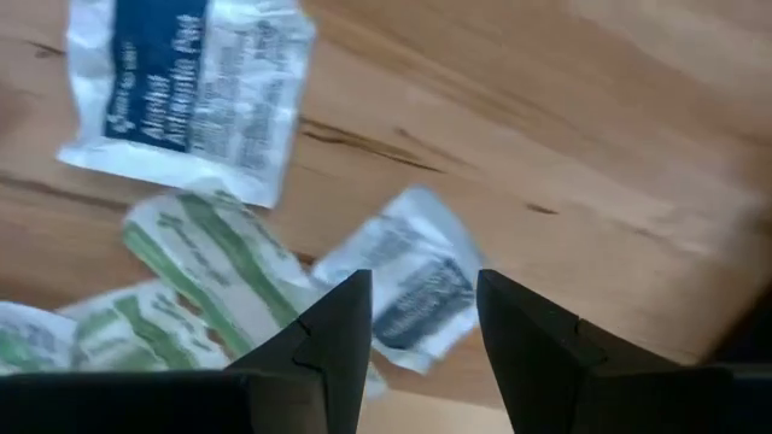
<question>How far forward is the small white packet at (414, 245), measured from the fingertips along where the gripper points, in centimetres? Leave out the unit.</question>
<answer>0.6</answer>
